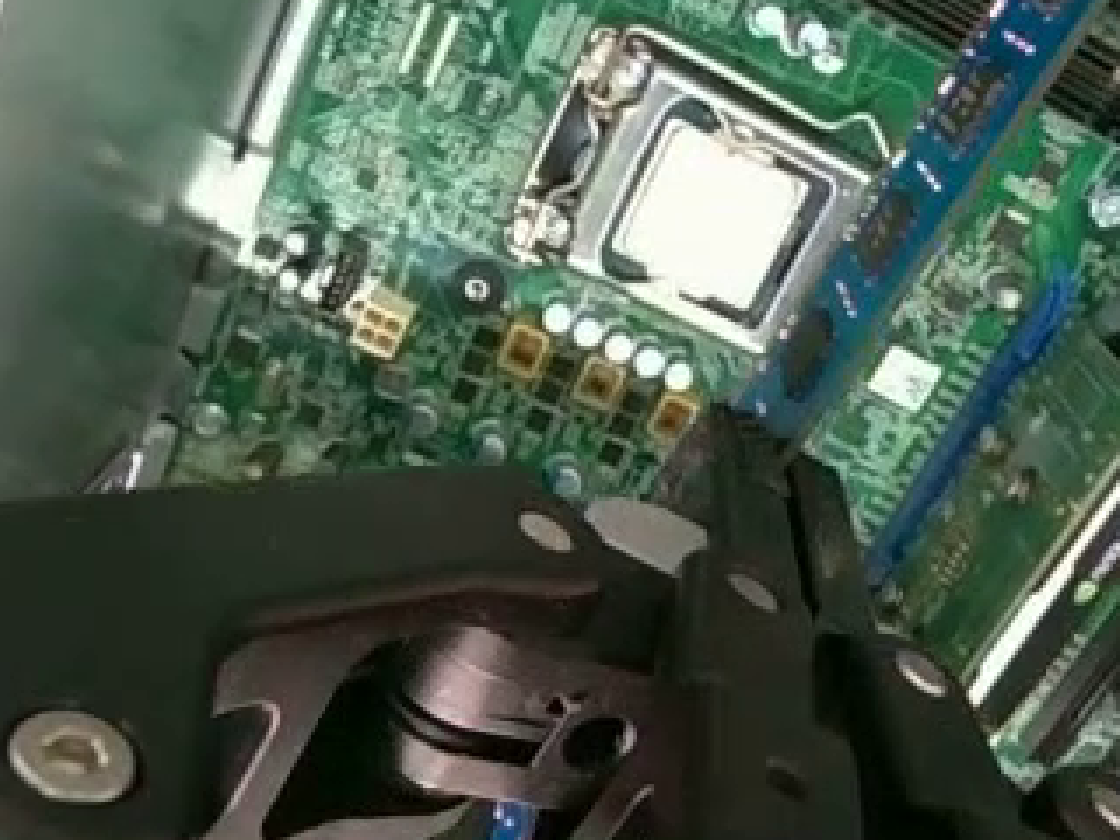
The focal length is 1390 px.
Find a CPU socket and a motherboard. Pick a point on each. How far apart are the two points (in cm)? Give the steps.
CPU socket: pixel (680, 187), depth ~ 28.8 cm
Motherboard: pixel (649, 19), depth ~ 27.8 cm
Offset across the image ~ 3.2 cm
Depth offset = 28.8 - 27.8 = 1.0 cm
Total distance = sqrt(offset across the image**2 + depth offset**2) = sqrt(3.2**2 + 1.0**2) = 3.4 cm
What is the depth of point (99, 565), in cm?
8.8
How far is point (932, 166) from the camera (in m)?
0.174
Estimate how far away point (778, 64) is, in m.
0.282
